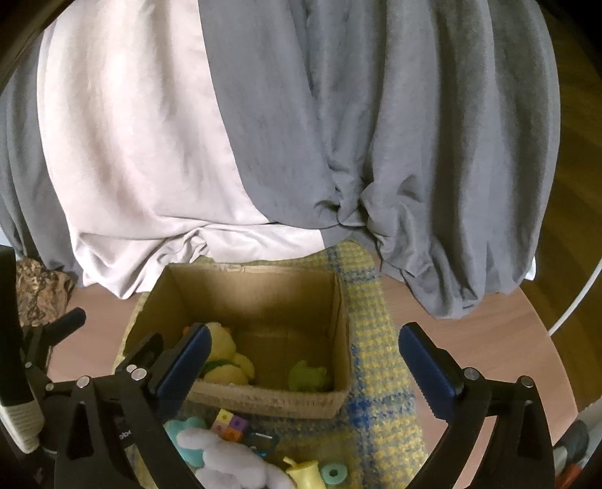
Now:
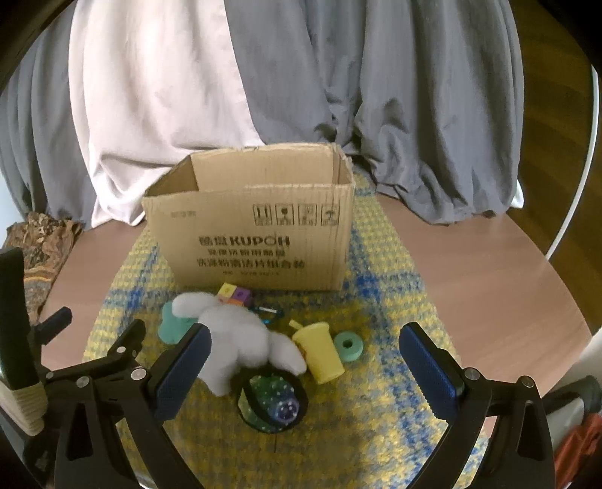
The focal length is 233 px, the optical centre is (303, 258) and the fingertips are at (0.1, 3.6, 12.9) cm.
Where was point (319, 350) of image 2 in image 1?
[308, 483]
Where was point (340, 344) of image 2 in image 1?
[327, 473]
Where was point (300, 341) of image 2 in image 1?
[292, 476]
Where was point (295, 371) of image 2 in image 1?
out of view
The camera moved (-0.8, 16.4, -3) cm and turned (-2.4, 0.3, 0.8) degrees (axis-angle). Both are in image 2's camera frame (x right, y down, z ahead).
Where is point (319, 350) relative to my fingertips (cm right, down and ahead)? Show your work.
Same point in image 1: (308, 483)
Lens distortion: too large to triangulate
Estimated depth ~ 21.3 cm
Right of the camera ~ 1.6 cm
Down from the camera ~ 8.9 cm
From the fingertips = (right, down, depth) - fingertips = (1.6, 8.9, 21.3) - (0.1, 3.6, 12.9) = (1.5, 5.3, 8.4) cm
Between the fingers? no
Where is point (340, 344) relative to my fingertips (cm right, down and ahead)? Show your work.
Same point in image 1: (327, 473)
Lens distortion: too large to triangulate
Estimated depth ~ 23.3 cm
Right of the camera ~ 4.0 cm
Down from the camera ~ 9.2 cm
From the fingertips = (right, down, depth) - fingertips = (4.0, 9.2, 23.3) - (0.1, 3.6, 12.9) = (3.9, 5.6, 10.4) cm
Between the fingers? no
